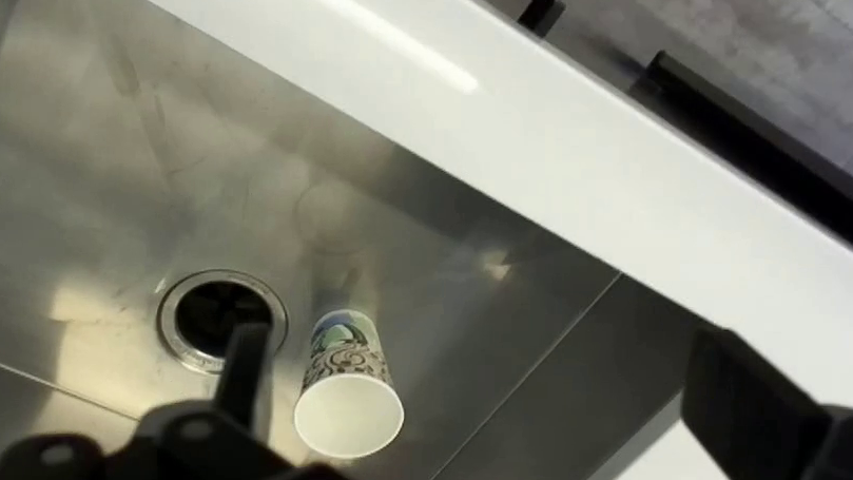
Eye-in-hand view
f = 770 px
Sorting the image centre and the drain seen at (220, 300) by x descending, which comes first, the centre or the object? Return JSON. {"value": "the centre"}
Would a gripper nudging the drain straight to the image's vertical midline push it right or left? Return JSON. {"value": "right"}
